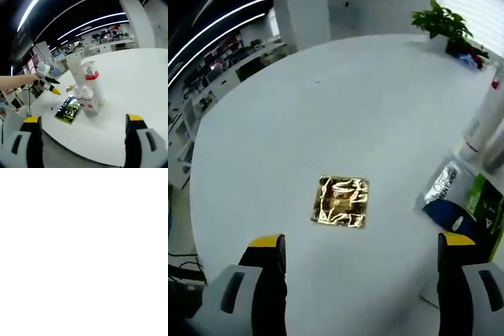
**Question:** How much distance separates the camera from the white tabletop @ (329, 105)?
**Answer:** Around 11.1 in

**Question:** Tell me how far into the scene pixel (273, 200) sits, measured from the camera.
**Answer:** Around 7.7 in

**Question:** For the log: distance between the flat green-and-black packet @ (469, 203) and pixel (411, 232)?
**Answer:** Around 3.7 in

**Question:** please estimate depth for pixel (311, 225)
**Answer:** Around 6.7 in

**Question:** How far is the flat green-and-black packet @ (469, 203) from me, looking through this camera?
**Answer:** Around 5.2 in

**Question:** Depth-wise, which is further back, pixel (374, 98) or the gold foil sachet @ (342, 202)?
**Answer:** Pixel (374, 98)

**Question:** Estimate the camera's range to pixel (387, 81).
**Answer:** Around 12.2 in

**Question:** Check if pixel (411, 232) is closer to camera than pixel (469, 103). Answer yes or no.
**Answer:** Yes

